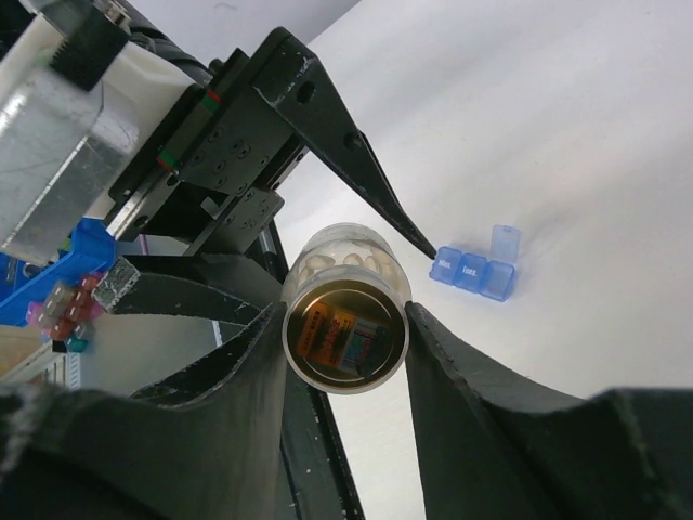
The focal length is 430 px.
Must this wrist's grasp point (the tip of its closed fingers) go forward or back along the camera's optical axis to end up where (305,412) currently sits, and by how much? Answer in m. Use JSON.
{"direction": "back", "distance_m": 0.108}

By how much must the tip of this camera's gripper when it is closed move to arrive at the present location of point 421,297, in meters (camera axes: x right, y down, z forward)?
(0.083, 0.023, 0.343)

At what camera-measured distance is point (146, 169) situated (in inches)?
6.16

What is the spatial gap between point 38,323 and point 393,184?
2.306 feet

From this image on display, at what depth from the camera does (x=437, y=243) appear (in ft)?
1.650

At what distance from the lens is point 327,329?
0.369 ft

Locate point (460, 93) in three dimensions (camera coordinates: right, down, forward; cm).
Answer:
(14.2, -22.0, 54.7)

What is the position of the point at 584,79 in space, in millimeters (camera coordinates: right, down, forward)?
(262, -206, 471)

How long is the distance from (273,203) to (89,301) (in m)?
0.725

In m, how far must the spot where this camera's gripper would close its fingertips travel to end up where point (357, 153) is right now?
0.067

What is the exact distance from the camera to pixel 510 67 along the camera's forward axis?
52.2 cm

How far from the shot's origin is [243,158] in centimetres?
17.6

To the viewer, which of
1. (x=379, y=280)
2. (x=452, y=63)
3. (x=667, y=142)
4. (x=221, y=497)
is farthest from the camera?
(x=452, y=63)

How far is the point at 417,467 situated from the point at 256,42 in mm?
834

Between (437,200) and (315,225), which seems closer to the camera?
(437,200)

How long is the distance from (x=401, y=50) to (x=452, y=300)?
38.6 cm

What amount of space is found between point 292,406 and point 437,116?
1.860ft

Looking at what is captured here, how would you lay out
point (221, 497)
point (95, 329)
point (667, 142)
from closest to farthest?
point (221, 497) → point (667, 142) → point (95, 329)

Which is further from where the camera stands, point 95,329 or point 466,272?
point 95,329

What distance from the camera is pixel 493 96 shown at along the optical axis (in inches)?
20.57

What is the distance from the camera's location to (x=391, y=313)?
0.133 meters

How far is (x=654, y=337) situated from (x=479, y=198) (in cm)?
22.2

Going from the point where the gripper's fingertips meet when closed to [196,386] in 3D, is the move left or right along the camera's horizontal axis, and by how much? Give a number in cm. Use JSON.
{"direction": "left", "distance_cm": 2.8}

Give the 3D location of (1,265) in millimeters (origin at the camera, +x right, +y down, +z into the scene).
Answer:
(-754, 7, 902)

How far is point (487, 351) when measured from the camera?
439 mm

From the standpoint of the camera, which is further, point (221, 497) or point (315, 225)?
point (315, 225)

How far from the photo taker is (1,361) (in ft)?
2.952
